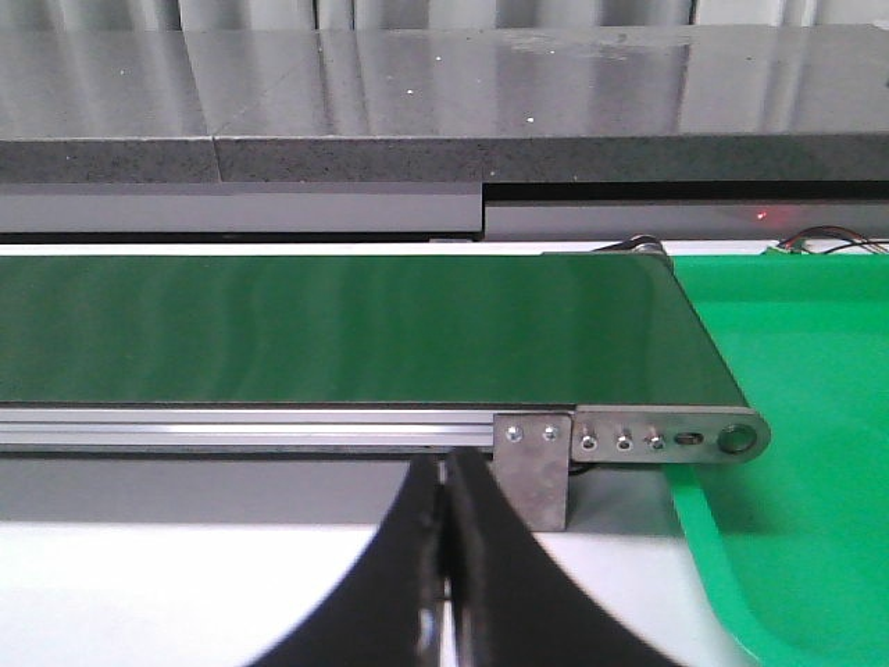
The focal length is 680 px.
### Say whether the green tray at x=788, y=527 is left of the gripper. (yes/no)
No

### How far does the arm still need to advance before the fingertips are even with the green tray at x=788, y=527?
16.7 cm

